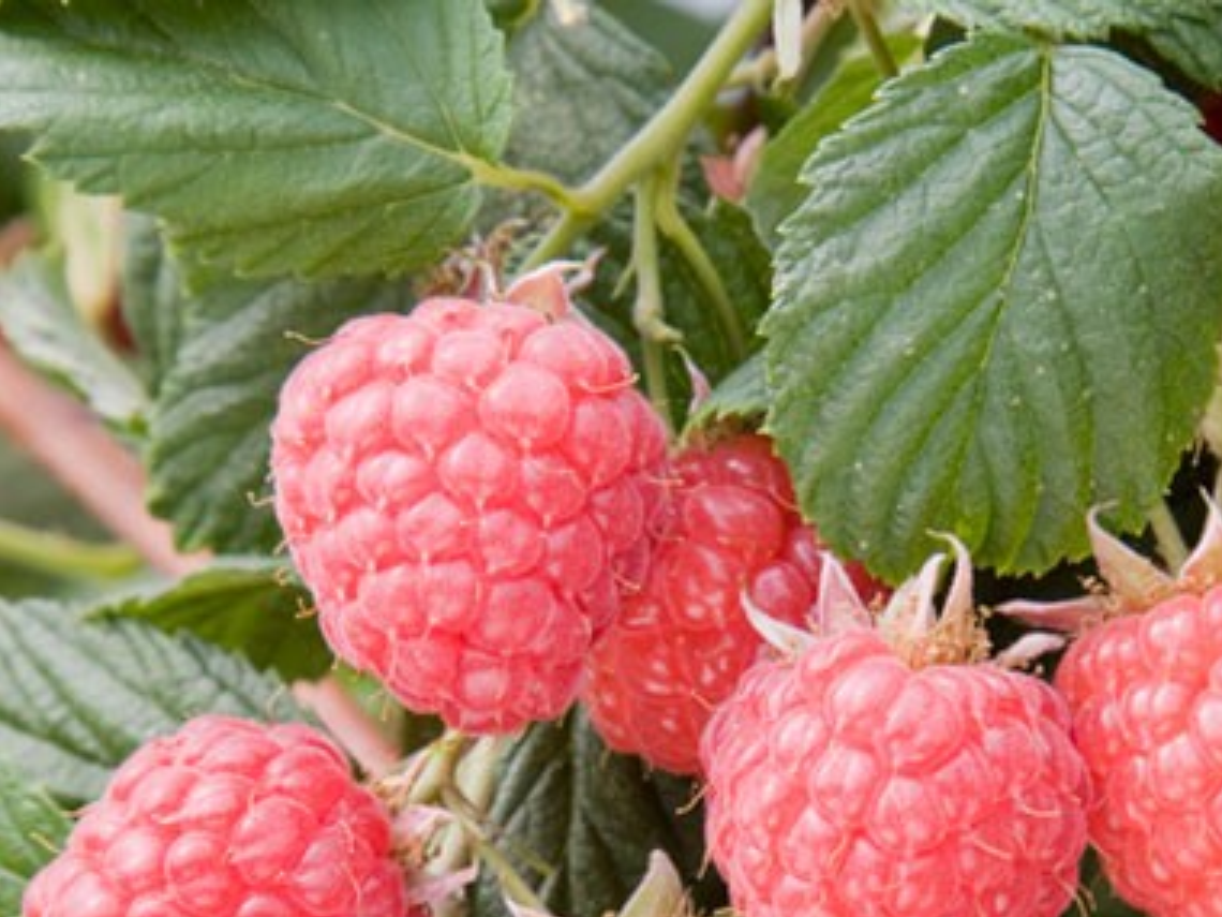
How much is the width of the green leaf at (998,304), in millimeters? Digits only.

25

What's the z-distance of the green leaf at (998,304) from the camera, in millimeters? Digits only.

236

